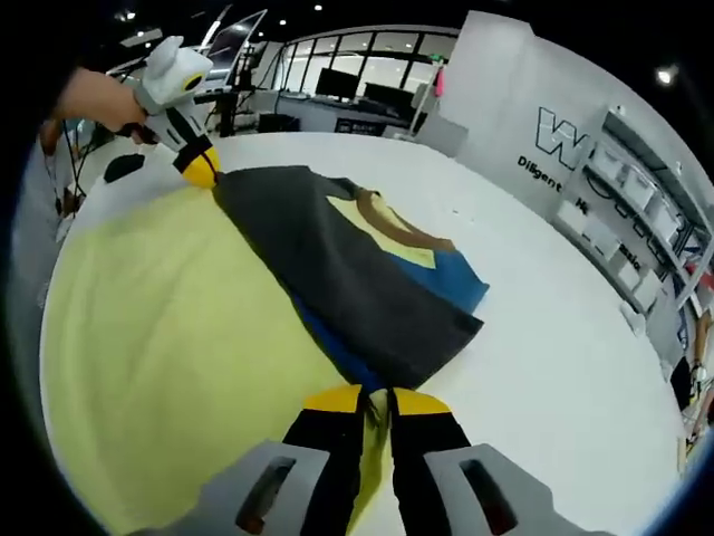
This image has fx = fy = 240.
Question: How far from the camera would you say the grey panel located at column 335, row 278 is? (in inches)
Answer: 6.5

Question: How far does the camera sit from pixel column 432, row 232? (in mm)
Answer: 285

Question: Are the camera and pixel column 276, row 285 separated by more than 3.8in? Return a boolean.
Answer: true

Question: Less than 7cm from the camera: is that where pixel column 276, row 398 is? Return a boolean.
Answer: false

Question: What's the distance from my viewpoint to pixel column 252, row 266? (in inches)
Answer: 6.4

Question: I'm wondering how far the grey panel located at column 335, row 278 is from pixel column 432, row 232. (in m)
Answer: 0.168

